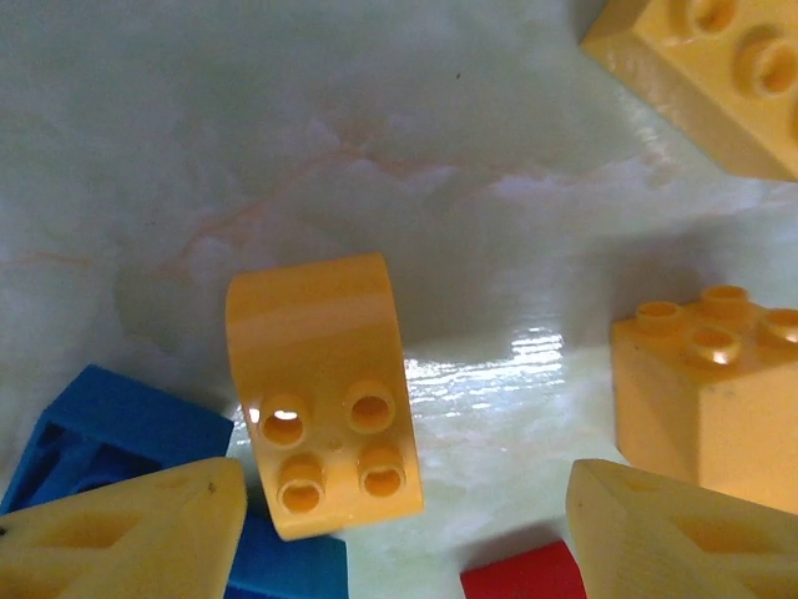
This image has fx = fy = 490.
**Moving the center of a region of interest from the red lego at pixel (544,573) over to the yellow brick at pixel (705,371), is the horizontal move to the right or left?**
Right.

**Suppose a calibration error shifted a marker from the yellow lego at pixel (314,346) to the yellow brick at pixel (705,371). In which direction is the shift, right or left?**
Right.

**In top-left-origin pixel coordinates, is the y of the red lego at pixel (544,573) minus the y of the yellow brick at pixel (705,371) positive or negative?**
Positive.

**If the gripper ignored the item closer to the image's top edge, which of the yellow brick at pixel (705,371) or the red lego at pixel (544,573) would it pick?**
The red lego.

